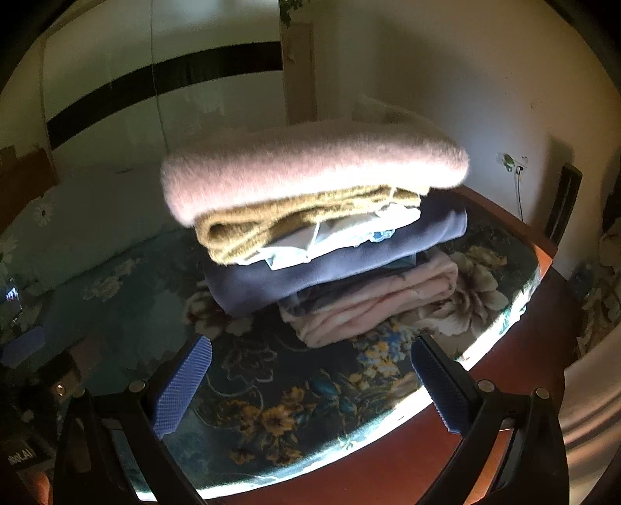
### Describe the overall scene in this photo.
A stack of folded clothes sits on a bed with dark, floral-patterned bedding in a dimly lit room. Two black gripper fingers with textured pads reach in from the bottom of the view. Behind the bed are pale glossy panels with a dark stripe and a plain wall with a cable plugged into it.

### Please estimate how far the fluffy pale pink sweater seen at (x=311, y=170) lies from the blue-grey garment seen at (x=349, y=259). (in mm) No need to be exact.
~138 mm

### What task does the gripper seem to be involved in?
Stacking or handling folded clothes

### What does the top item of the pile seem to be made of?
Soft, fuzzy knit fabric

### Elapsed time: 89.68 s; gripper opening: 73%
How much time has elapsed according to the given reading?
89.68 s

